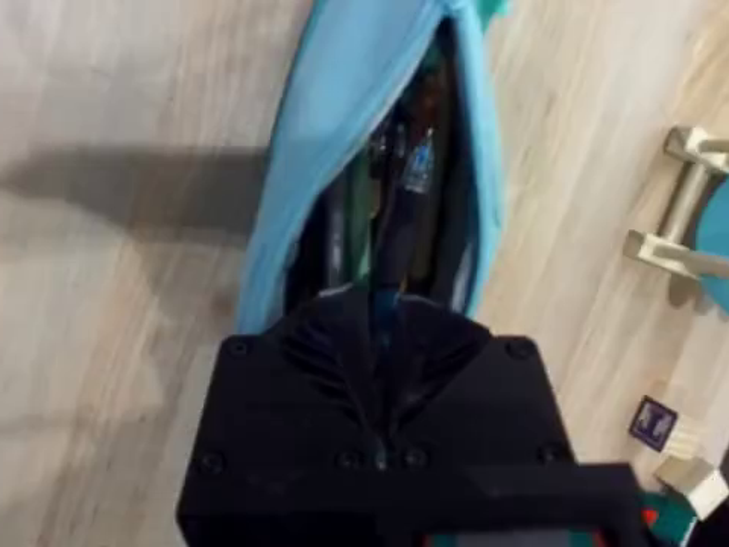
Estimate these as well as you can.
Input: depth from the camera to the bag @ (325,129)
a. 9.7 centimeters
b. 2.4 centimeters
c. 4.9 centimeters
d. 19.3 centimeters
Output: d.
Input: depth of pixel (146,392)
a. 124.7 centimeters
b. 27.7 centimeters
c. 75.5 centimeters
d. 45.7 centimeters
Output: b.
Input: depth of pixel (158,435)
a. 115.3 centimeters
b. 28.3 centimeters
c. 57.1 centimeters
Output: b.
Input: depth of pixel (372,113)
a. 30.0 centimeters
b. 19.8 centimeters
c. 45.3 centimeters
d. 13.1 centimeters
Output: b.
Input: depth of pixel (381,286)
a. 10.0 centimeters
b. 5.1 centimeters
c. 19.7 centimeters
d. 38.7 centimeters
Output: c.
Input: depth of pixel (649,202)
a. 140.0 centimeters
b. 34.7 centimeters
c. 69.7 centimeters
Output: b.
